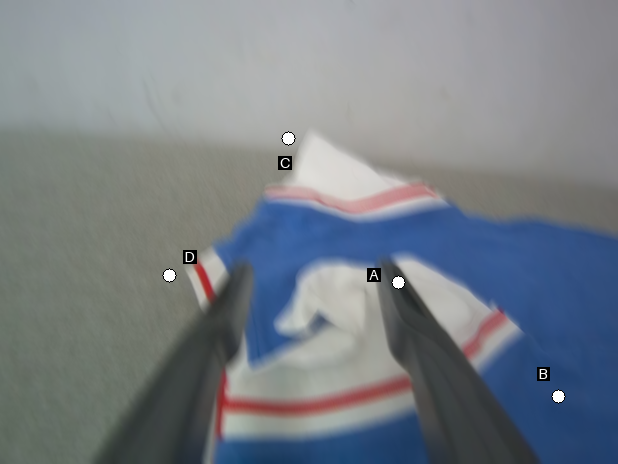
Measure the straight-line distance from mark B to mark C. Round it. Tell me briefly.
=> Close to 16 in.
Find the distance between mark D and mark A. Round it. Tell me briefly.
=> ~6 in
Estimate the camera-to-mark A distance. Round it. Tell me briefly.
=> About 4 in.
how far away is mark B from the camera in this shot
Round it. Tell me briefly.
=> Its depth is about 7 in.
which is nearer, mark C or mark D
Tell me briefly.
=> Mark D is nearer.
